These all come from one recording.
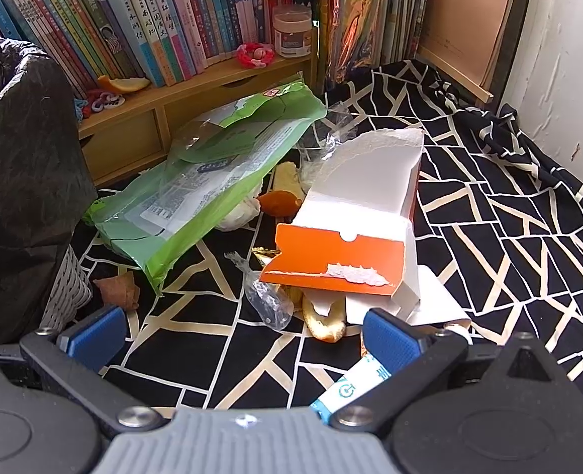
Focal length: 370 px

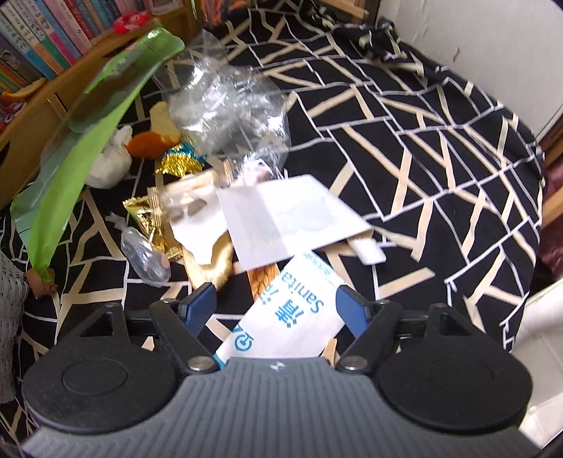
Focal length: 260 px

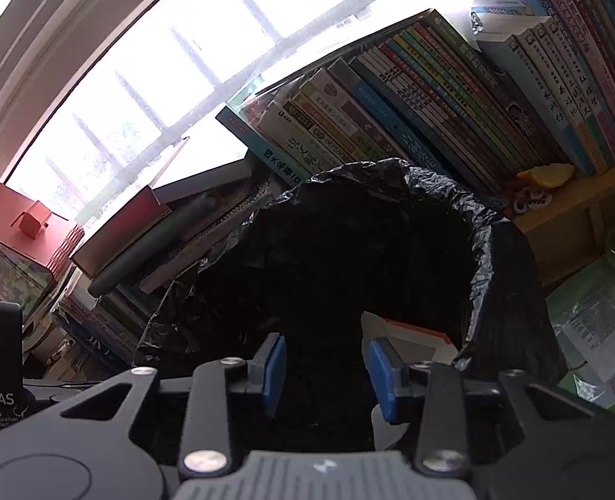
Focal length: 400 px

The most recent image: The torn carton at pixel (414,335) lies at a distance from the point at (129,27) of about 50.3 centimeters.
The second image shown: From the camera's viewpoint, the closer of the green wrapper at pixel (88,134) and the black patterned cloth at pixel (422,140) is the green wrapper.
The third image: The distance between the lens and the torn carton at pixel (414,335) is 33.8 centimeters.
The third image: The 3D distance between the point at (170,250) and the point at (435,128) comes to 30.3 centimeters.
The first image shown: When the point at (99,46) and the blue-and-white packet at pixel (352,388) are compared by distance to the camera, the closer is the blue-and-white packet at pixel (352,388).
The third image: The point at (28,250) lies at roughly 46.7 centimeters from the camera.
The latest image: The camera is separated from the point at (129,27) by 44.5 centimeters.
